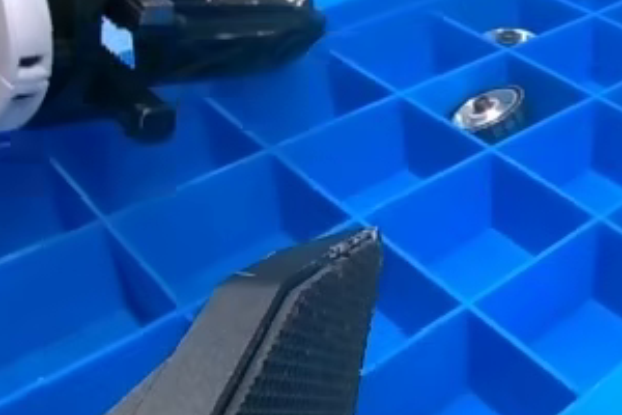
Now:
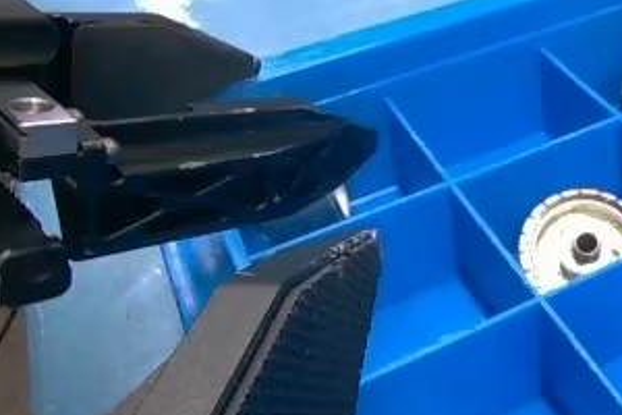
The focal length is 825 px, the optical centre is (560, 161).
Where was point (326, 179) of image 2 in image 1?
moved
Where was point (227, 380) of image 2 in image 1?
on the gripper
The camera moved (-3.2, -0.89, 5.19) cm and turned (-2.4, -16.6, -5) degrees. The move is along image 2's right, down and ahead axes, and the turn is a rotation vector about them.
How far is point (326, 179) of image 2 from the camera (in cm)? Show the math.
In image 1: it moved, so can't triangulate
Depth ≈ 22.1 cm
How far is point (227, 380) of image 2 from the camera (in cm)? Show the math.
In image 1: it moves with the camera, so can't triangulate
Depth ≈ 6.6 cm
